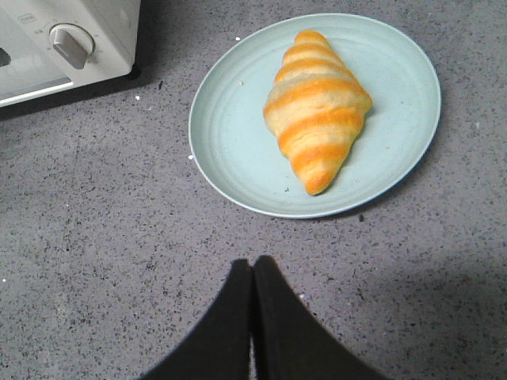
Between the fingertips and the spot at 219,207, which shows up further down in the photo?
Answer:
the fingertips
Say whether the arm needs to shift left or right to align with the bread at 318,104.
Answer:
right
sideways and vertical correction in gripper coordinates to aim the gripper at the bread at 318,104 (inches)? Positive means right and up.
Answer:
1.9, 0.9
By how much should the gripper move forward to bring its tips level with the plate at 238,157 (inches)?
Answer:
8.9
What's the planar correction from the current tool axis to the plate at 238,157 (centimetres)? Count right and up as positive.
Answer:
-1.3, -2.8
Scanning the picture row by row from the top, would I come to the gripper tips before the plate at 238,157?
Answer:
no
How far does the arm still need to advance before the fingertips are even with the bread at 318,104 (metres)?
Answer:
0.191
